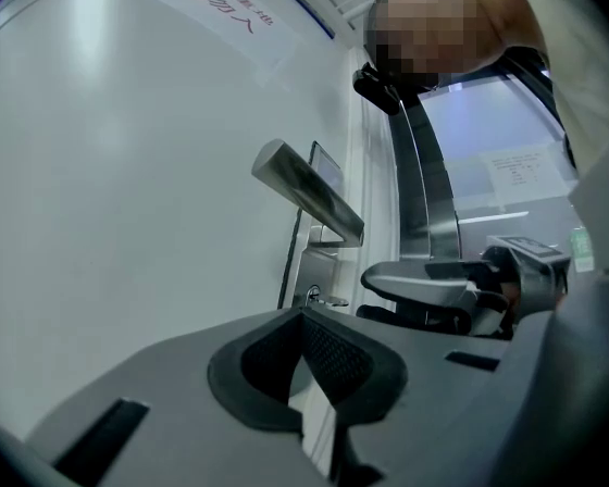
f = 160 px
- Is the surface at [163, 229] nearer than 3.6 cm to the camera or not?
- nope
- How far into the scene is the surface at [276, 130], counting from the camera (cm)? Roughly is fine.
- approximately 16 cm
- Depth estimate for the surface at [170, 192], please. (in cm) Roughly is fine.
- approximately 9 cm
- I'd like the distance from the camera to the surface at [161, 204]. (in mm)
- approximately 85 mm
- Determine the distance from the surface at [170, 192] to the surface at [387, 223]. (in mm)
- approximately 305 mm
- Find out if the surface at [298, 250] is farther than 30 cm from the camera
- nope
